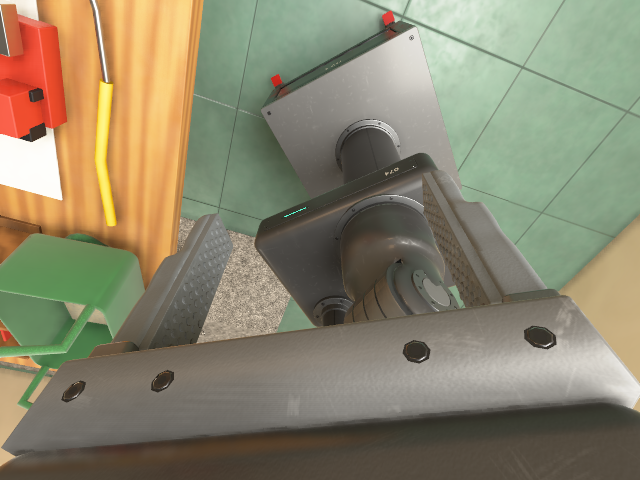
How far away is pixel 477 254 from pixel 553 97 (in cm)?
145.0

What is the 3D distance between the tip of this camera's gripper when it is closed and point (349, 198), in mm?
405

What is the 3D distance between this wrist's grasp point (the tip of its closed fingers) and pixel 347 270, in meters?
0.358

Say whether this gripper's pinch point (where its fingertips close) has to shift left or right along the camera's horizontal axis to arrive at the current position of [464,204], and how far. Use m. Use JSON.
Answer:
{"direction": "right", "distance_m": 0.049}

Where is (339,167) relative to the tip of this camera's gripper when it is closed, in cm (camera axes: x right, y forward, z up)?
(6.1, 89.5, 21.3)

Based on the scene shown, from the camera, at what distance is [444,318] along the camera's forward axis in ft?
0.213

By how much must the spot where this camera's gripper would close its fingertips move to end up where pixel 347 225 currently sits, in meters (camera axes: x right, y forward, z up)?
(0.044, 0.389, 0.011)

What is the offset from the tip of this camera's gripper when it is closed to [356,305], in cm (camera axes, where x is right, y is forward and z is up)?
(4.7, 27.7, -9.7)

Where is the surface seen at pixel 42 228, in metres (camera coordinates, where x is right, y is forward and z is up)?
(-0.560, 0.679, 0.023)

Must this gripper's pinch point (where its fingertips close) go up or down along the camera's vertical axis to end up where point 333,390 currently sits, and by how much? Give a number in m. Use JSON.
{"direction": "down", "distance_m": 0.039}

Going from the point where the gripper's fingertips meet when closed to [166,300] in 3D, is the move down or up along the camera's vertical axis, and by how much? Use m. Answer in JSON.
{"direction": "down", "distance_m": 0.033}

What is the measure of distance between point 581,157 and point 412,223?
126.2 centimetres

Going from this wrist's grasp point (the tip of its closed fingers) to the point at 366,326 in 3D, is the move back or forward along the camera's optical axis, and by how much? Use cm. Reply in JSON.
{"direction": "back", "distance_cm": 8.6}

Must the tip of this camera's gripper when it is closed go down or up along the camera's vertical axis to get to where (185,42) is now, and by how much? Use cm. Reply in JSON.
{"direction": "up", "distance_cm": 27.0}

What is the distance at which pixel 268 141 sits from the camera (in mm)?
1319

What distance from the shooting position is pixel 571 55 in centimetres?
112.3

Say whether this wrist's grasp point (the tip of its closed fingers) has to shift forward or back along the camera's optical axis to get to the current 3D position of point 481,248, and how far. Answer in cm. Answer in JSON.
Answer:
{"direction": "back", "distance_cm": 5.8}

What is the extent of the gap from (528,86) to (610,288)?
0.994 meters

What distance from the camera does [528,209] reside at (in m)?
1.468

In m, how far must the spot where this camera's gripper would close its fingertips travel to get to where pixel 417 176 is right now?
0.400
